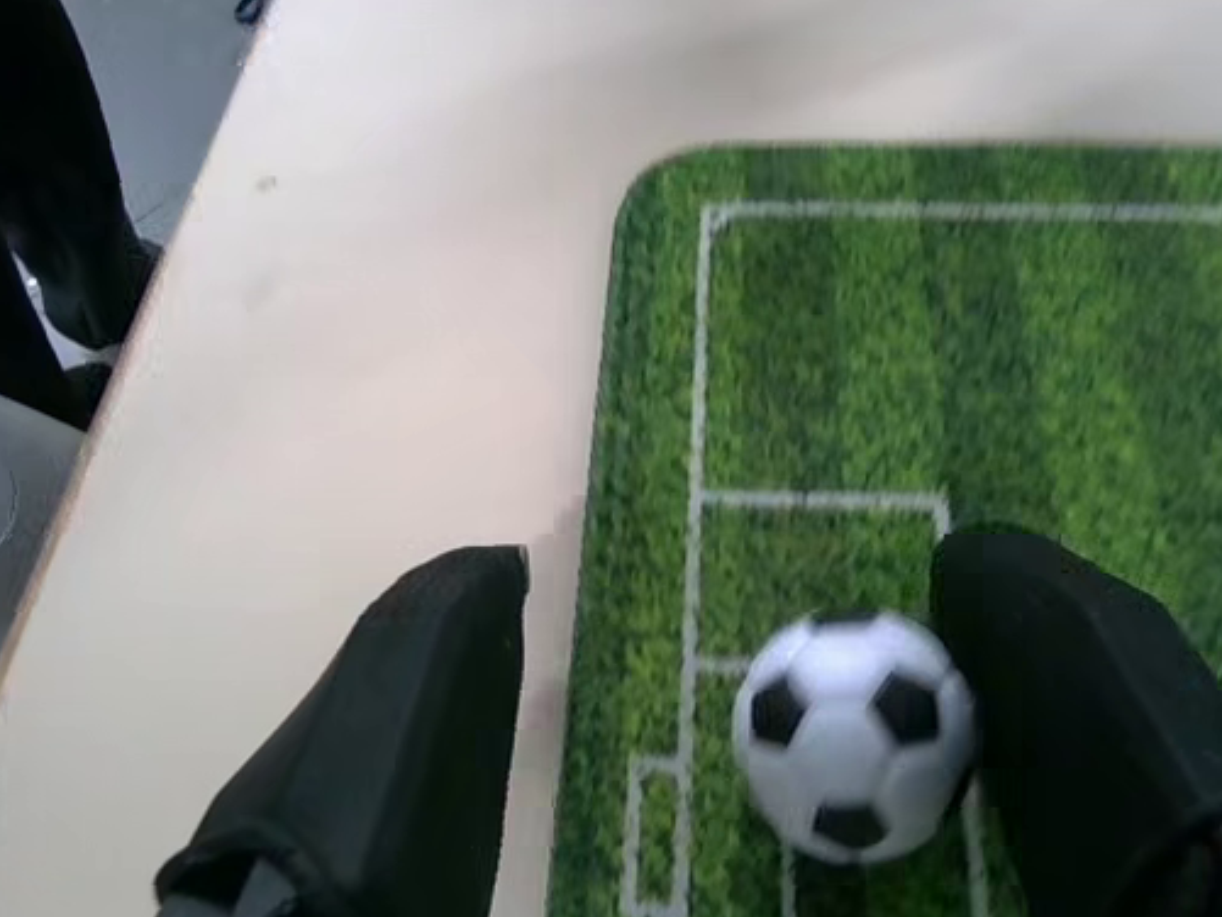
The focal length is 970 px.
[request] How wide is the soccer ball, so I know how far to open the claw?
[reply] About 2.2 cm.
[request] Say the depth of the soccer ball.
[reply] About 8.3 cm.
